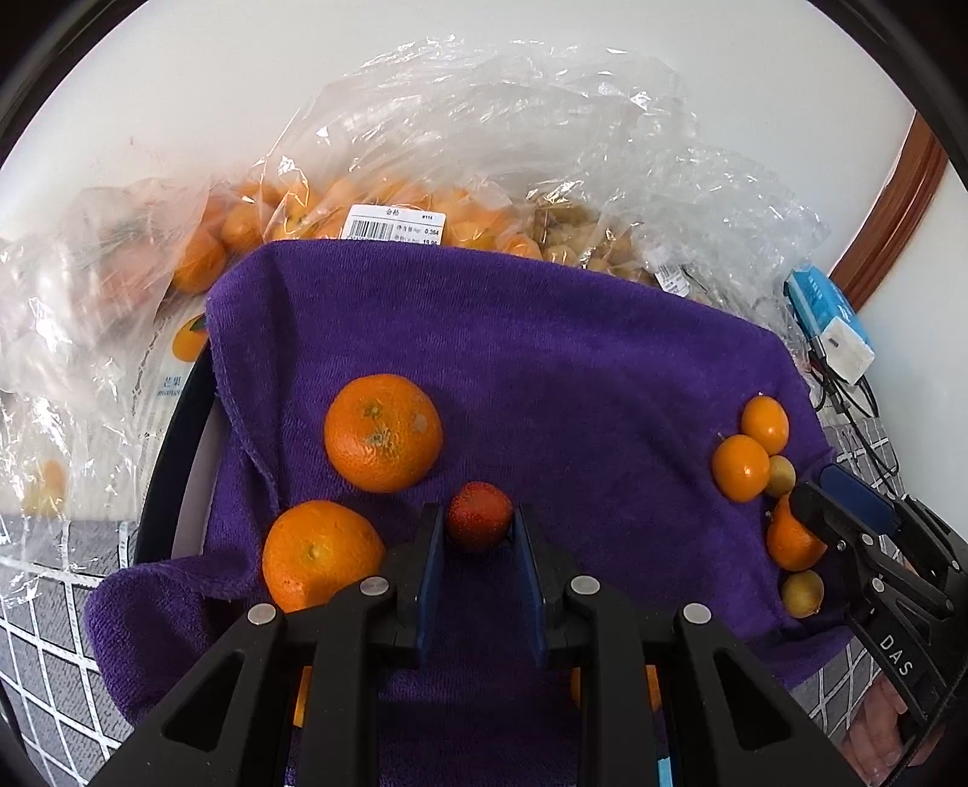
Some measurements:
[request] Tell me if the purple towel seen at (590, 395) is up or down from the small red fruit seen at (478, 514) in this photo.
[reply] up
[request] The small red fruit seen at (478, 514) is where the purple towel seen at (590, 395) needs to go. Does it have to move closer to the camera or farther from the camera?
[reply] closer
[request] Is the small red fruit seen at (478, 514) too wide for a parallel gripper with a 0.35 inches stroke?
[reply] yes
